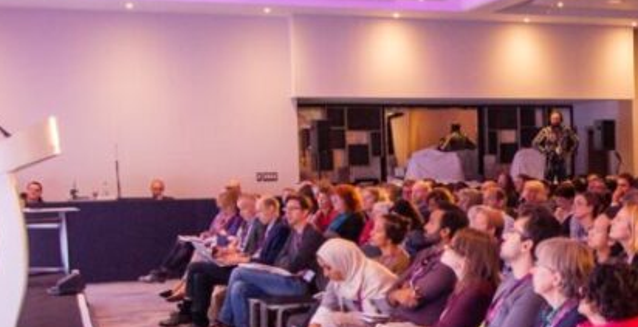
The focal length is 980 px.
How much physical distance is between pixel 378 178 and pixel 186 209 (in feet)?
12.9

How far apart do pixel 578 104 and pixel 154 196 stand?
758 centimetres

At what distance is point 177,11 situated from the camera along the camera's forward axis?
1338 centimetres

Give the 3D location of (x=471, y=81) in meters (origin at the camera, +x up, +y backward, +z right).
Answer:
(1.24, -14.80, 2.27)

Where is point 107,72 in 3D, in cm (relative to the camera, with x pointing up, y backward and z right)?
(125, -1324, -289)

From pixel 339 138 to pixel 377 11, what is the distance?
2143 mm

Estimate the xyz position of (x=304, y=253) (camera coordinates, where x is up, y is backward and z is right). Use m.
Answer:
(-0.70, -7.82, -0.12)

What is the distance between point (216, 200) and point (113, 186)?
1.89m

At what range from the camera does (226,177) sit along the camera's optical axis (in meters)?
13.9

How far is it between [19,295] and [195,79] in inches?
390

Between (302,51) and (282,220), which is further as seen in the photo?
(302,51)

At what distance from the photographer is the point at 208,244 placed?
9.96 metres

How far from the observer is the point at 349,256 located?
614 centimetres

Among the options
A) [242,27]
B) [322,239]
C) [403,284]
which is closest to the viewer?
[403,284]

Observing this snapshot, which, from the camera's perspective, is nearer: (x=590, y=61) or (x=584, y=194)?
(x=584, y=194)

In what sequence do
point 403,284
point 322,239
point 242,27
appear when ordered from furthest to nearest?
point 242,27 → point 322,239 → point 403,284

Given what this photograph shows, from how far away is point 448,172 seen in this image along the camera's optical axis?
14.7 meters

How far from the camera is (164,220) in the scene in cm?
1214

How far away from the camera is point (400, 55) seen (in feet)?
46.9

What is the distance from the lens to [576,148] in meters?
15.8

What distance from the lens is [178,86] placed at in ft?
44.6

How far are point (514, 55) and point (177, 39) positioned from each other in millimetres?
5172

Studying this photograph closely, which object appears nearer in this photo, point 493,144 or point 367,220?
point 367,220
